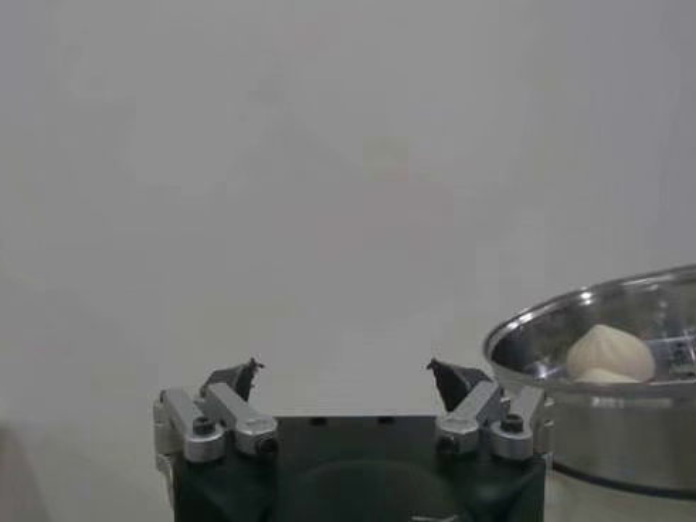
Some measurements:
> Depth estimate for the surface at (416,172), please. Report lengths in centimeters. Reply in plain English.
The distance between the lens and the surface at (416,172) is 66.7 centimeters.
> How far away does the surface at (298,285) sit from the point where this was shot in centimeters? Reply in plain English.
The surface at (298,285) sits 66.3 centimeters from the camera.
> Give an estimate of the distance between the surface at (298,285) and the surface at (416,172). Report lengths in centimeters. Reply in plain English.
Taking depth into account, the surface at (298,285) and the surface at (416,172) are 23.1 centimeters apart.
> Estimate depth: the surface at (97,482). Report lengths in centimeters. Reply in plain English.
The estimated depth of the surface at (97,482) from the camera is 65.3 centimeters.
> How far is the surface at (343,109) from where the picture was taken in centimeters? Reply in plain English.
The distance from the camera to the surface at (343,109) is 65.0 centimeters.
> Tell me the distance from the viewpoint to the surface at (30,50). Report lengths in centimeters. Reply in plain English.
The camera is separated from the surface at (30,50) by 60.1 centimeters.
